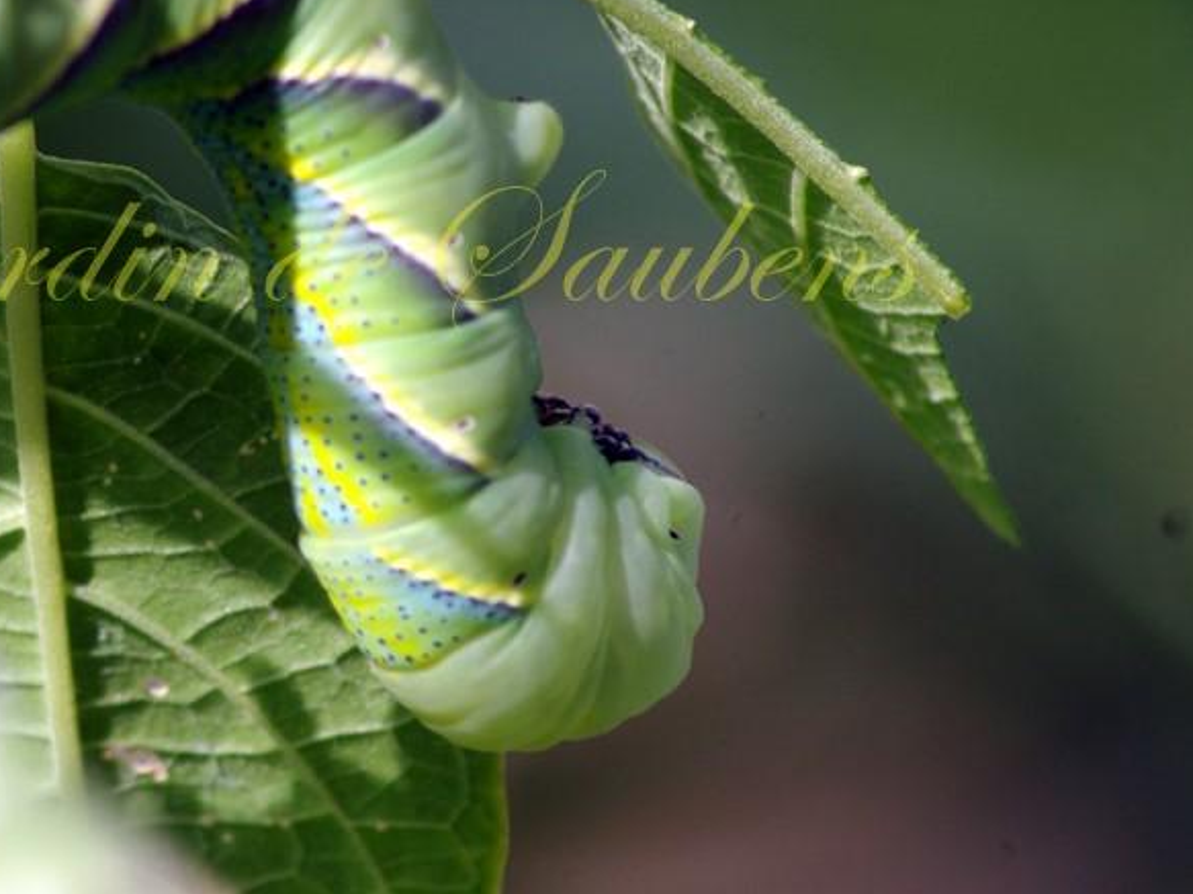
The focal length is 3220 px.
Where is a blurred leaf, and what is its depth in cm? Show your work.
Position in the image: (821, 232)
Endpoints: (614, 21), (1013, 537)
Size in pixels = √((1013 − 614)² + (537 − 21)²) = 652 px
Real size ≈ 4.0 cm
Distance from the camera = focal length × real size ÷ size in pixels = 3220 × 4.0 ÷ 652 = 19.8 cm
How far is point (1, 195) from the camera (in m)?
0.20
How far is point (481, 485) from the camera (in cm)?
21.5
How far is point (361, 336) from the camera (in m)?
0.21
